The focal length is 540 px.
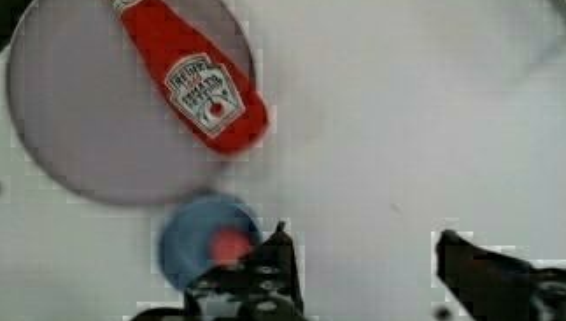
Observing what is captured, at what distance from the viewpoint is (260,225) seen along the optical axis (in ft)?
1.763

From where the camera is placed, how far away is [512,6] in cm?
56.5

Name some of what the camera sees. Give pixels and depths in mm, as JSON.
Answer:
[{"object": "white counter", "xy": [426, 100], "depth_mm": 557}, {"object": "small blue round dish", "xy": [197, 244], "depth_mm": 517}, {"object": "large round greyish-lilac plate", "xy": [72, 130], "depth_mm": 518}]

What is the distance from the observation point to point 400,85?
55.5cm

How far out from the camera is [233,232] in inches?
20.54

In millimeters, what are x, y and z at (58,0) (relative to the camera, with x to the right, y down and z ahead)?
(-219, -156, 521)

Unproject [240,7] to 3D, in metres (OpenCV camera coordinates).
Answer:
(-0.042, -0.153, 0.541)

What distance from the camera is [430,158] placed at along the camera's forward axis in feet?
1.828

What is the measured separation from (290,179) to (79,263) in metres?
0.227

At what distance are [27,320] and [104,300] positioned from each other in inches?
3.10

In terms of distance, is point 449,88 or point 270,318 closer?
point 270,318

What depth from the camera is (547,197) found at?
565mm

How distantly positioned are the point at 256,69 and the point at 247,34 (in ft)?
0.120

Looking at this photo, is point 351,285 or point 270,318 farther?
point 351,285

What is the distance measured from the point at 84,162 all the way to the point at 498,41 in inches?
17.08

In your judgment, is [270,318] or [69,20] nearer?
[270,318]

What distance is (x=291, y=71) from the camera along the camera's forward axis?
54.5 centimetres

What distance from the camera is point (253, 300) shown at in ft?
0.370
